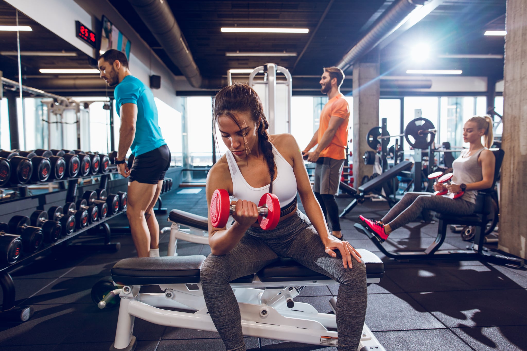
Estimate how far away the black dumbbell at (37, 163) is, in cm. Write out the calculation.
Edges: (32, 151), (32, 183)
Real span ≈ 20.0 cm
Span in the image = 183 - 151 = 32 px
Focal length ≈ 290 px
Depth = focal length × real span / span in the image = 290 × 20.0 / 32 = 181.2 cm
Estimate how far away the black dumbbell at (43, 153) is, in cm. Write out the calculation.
Edges: (34, 150), (52, 154)
Real span ≈ 13.9 cm
Span in the image = √((52 - 34)² + (154 - 150)²) = 18 px
Depth = focal length × real span / span in the image = 290 × 13.9 / 18 = 223.9 cm
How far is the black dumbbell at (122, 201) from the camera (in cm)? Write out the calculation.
Edges: (121, 191), (124, 210)
Real span ≈ 19.3 cm
Span in the image = √((124 - 121)² + (210 - 191)²) = 19 px
Depth = focal length × real span / span in the image = 290 × 19.3 / 19 = 294.6 cm
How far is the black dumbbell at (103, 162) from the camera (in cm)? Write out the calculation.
Edges: (102, 154), (103, 173)
Real span ≈ 17.2 cm
Span in the image = √((103 - 102)² + (173 - 154)²) = 19 px
Depth = focal length × real span / span in the image = 290 × 17.2 / 19 = 262.5 cm
